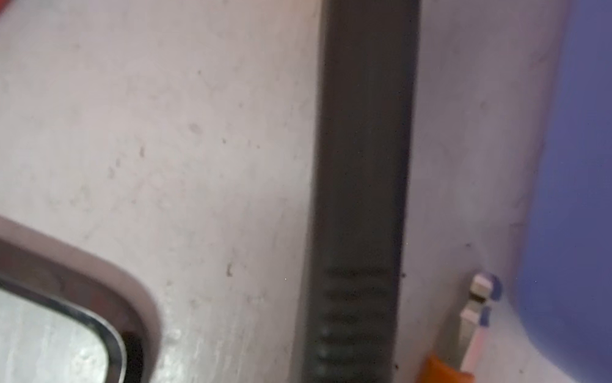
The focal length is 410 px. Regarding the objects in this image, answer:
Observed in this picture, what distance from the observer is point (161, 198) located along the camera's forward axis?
92 millimetres

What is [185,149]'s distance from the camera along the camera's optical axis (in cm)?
9.2

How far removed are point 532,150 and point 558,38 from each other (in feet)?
0.077

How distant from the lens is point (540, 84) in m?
0.095

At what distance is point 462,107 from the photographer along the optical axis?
9.5 cm

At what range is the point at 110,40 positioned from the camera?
0.090m

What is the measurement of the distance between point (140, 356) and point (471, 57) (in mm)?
97

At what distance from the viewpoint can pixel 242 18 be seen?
0.092 metres

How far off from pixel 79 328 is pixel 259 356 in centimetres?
4.2

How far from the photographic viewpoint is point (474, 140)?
3.74 inches

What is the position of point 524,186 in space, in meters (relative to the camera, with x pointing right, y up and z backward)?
(0.052, 0.001, -0.096)

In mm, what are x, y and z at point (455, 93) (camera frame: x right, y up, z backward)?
(34, 20, -94)

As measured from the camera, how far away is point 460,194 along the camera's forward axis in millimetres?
95

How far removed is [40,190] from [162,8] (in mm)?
45

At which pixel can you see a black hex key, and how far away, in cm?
(127, 360), 8.7 cm
